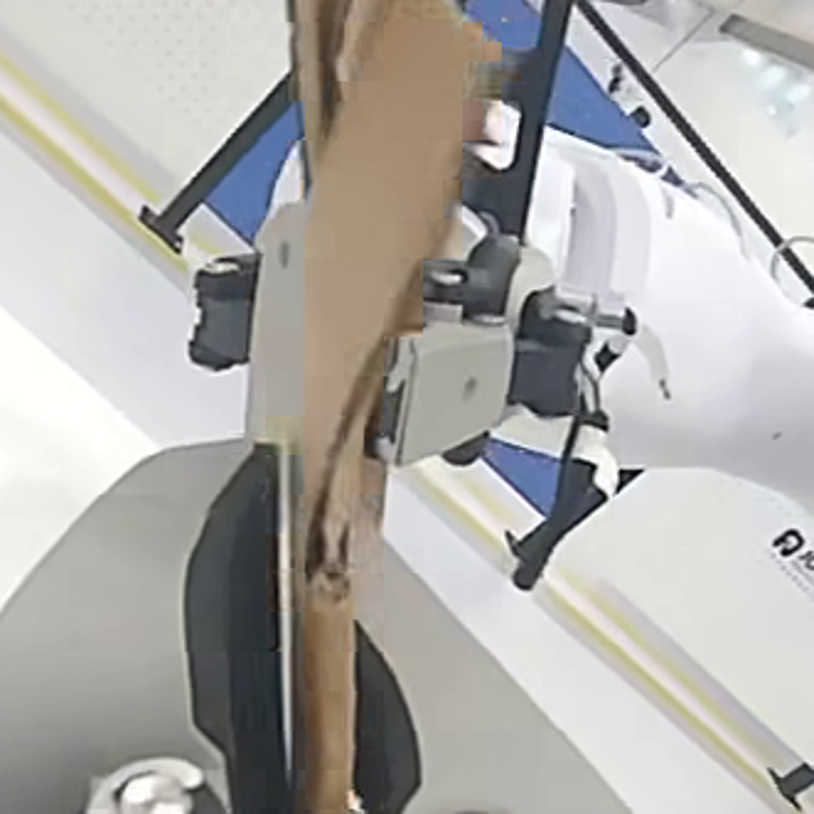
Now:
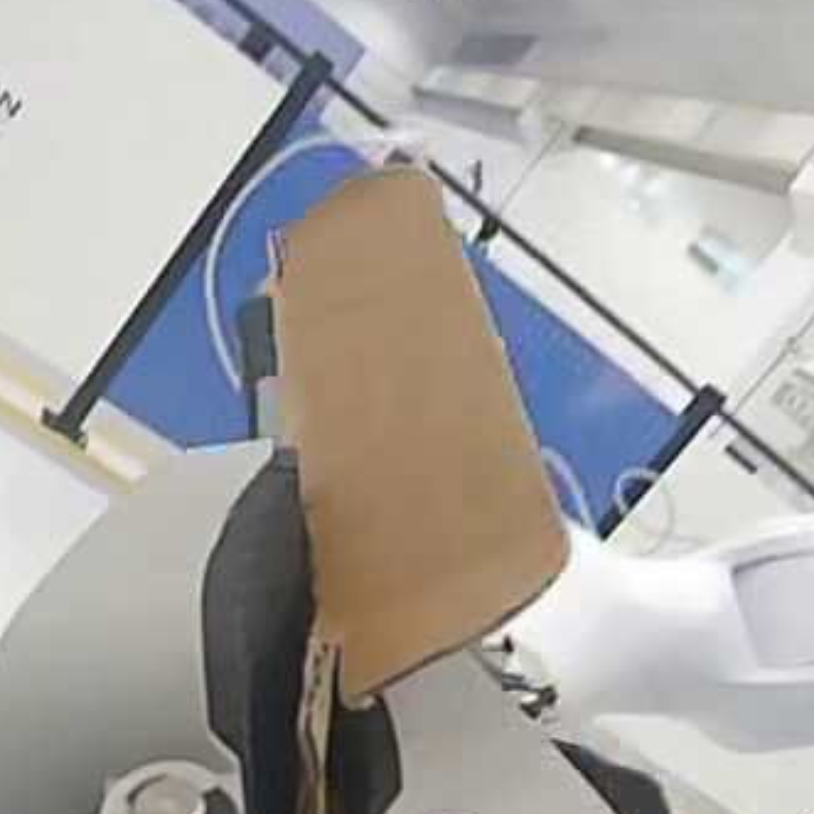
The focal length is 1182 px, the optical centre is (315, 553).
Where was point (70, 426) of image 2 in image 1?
[167, 228]
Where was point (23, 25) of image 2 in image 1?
out of view
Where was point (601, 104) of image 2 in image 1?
out of view
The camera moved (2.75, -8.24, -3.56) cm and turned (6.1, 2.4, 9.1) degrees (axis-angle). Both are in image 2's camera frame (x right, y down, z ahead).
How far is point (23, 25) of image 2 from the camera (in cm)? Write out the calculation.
Same point in image 1: out of view, so can't triangulate
Depth by eye ≈ 268.2 cm
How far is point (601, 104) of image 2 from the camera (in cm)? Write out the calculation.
Same point in image 1: out of view, so can't triangulate
Depth by eye ≈ 671.7 cm
